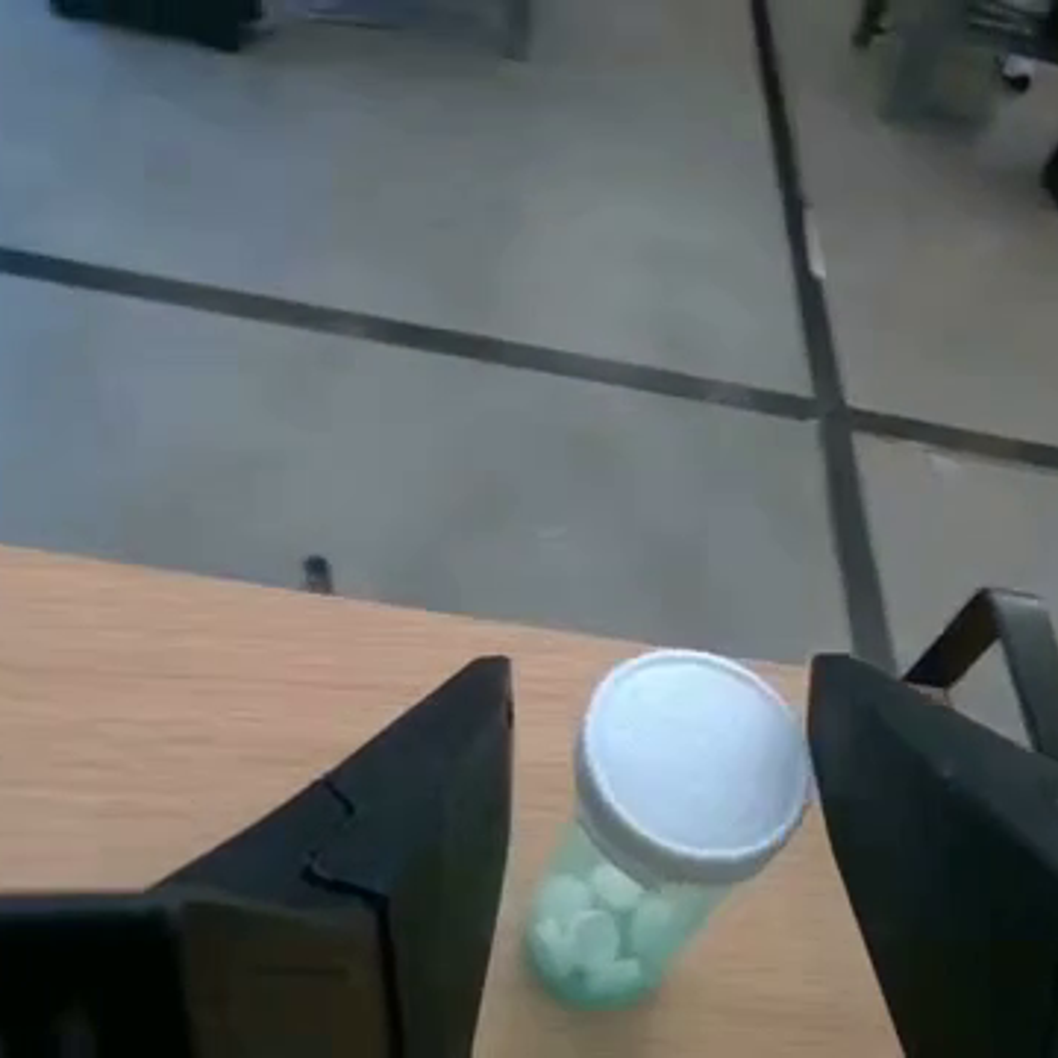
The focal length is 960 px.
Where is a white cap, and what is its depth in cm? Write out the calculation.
Pixel: (695, 750)
Endpoints: (693, 653), (693, 880)
Apparent size = 880 - 653 = 227 px
Real size ≈ 2.5 cm
Depth = focal length * real size / apparent size = 960 * 2.5 / 227 = 10.6 cm
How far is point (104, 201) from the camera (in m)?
1.872
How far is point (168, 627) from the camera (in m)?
0.183
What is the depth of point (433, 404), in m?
1.692
